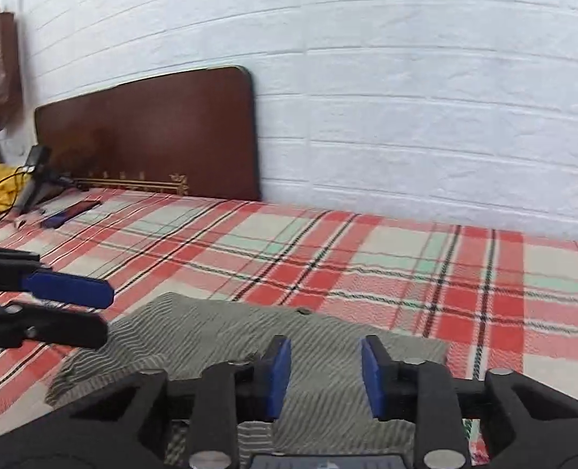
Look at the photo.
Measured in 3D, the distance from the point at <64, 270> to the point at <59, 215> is 298 mm.
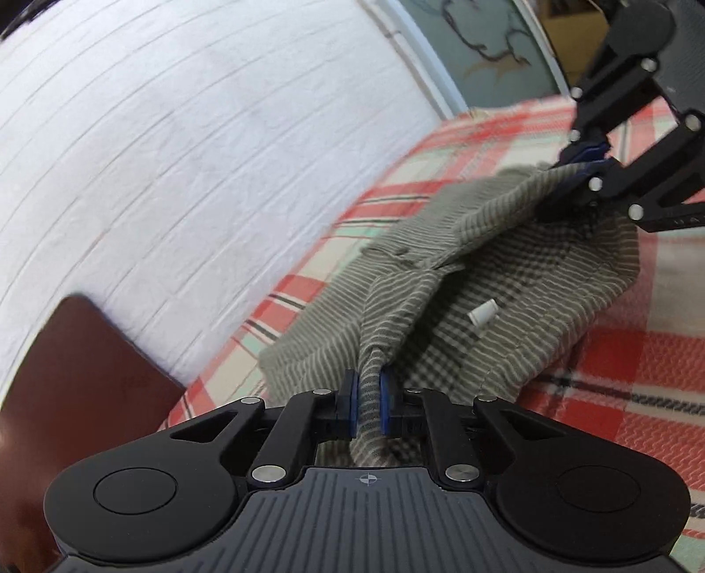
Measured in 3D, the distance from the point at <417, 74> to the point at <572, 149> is 671 mm.
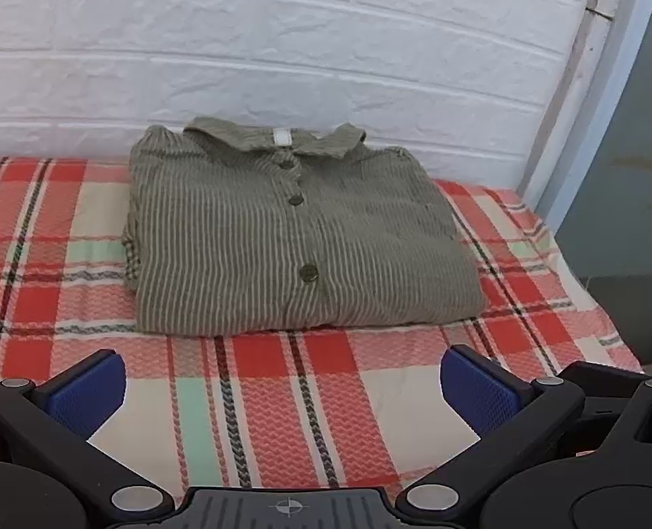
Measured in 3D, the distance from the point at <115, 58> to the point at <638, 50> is 657 mm.
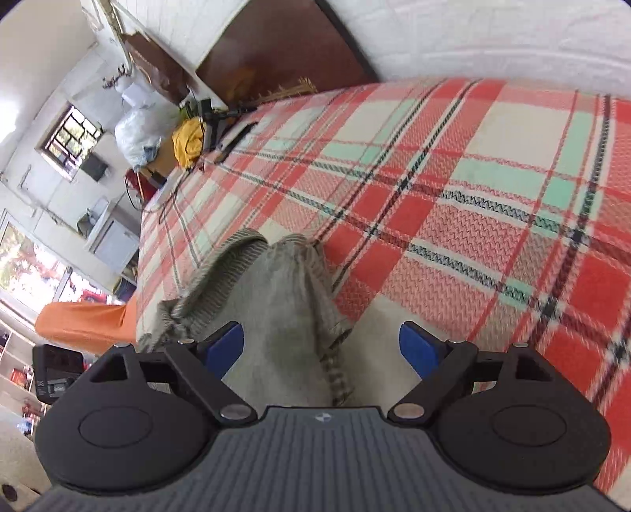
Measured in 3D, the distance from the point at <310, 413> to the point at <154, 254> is 722 mm.
